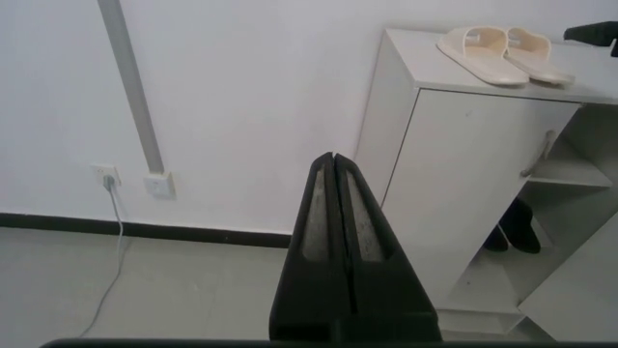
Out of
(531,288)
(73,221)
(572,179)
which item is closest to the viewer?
(572,179)

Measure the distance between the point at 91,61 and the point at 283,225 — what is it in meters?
0.50

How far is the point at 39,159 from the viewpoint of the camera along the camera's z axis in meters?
0.64

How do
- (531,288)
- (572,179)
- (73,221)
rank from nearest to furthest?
(572,179)
(531,288)
(73,221)

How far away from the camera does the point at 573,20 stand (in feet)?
1.65

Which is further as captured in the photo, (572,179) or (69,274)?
(69,274)

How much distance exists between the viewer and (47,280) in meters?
0.69

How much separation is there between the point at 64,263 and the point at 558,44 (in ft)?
3.58

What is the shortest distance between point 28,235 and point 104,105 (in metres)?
0.46

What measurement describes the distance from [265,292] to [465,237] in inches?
17.82

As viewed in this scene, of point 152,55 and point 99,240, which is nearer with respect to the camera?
point 152,55

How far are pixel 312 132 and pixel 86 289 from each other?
603 millimetres

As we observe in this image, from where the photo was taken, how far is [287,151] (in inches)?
24.81

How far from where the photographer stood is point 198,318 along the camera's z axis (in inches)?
26.34

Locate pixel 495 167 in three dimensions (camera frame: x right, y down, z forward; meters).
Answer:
(0.241, -0.011, 0.402)

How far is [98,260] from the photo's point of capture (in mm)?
733

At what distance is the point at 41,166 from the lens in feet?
2.15

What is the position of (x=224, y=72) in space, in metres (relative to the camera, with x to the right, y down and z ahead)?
(-0.142, -0.177, 0.533)

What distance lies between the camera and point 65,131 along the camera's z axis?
0.60 metres

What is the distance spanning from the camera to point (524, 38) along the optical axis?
39.5cm

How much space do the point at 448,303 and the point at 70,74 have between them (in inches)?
32.88

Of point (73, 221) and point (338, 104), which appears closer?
point (338, 104)

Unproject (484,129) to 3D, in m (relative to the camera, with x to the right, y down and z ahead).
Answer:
(0.205, -0.055, 0.365)
